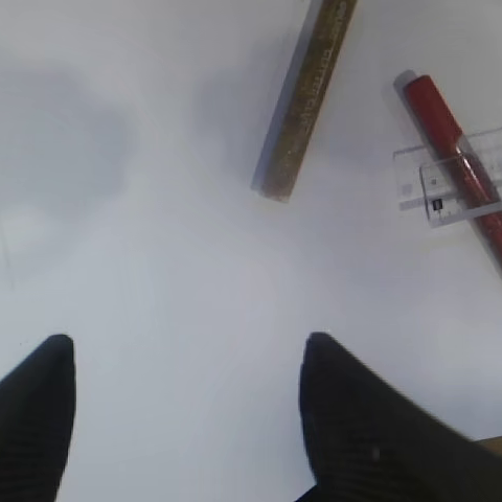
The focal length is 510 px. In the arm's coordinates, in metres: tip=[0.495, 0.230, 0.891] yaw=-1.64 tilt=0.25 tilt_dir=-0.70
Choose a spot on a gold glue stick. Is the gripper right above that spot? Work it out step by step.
Gold glue stick: pixel (311, 95)
Spot straight below the gripper: (146, 256)
Gap right in the image ≈ 0.072 m
Gap up in the image ≈ 0.074 m
Image right, in the arm's axes = (cos(yaw), sin(yaw)) = (cos(-1.64), sin(-1.64)) = (-0.069, -0.998)
Image up, in the arm's axes = (-sin(yaw), cos(yaw)) = (0.998, -0.069)
Move = gap right · image right + gap up · image up = 0.072 · (-0.069, -0.998) + 0.074 · (0.998, -0.069) = (0.069, -0.077) m
Target = tip + move = (0.495, 0.230) + (0.069, -0.077) = (0.564, 0.153) m
Distance to move = √(0.069² + (-0.077)²) = 0.103 m
Lined up (within 0.02 m)? 0.103 ≥ 0.02, so no
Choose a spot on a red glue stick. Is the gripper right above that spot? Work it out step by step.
Red glue stick: pixel (435, 110)
Spot straight below the gripper: (146, 256)
Gap right in the image ≈ 0.133 m
Gap up in the image ≈ 0.069 m
Image right, in the arm's axes = (cos(yaw), sin(yaw)) = (cos(-1.64), sin(-1.64)) = (-0.069, -0.998)
Image up, in the arm's axes = (-sin(yaw), cos(yaw)) = (0.998, -0.069)
Move = gap right · image right + gap up · image up = 0.133 · (-0.069, -0.998) + 0.069 · (0.998, -0.069) = (0.060, -0.137) m
Target = tip + move = (0.495, 0.230) + (0.060, -0.137) = (0.555, 0.093) m
Distance to move = √(0.060² + (-0.137)²) = 0.150 m
Lined up (within 0.02 m)? 0.150 ≥ 0.02, so no
